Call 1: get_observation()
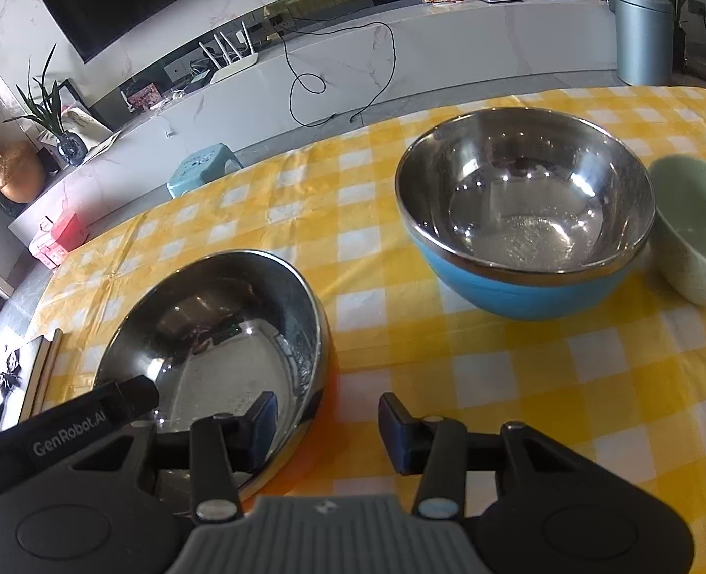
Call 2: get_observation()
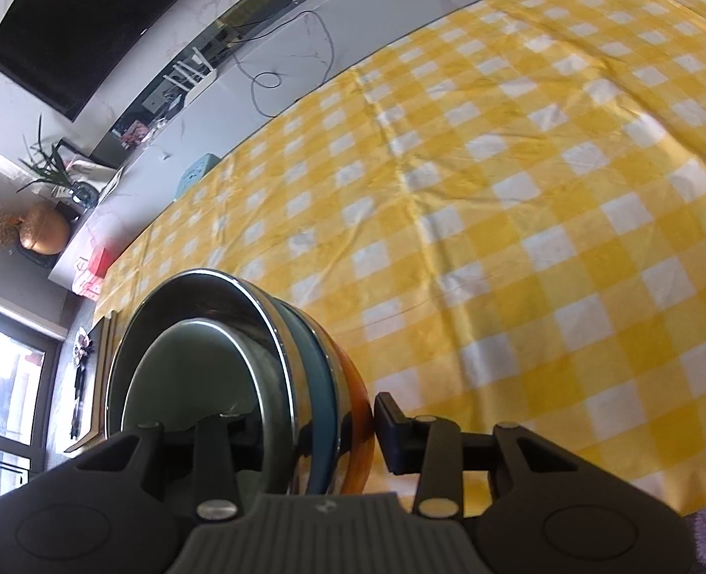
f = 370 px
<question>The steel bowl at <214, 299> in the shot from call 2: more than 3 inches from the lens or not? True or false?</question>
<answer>true</answer>
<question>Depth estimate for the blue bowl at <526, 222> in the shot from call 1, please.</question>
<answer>6.9 inches</answer>
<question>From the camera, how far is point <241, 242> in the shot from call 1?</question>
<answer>11.8 inches</answer>
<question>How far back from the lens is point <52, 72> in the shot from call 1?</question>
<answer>43.6 inches</answer>
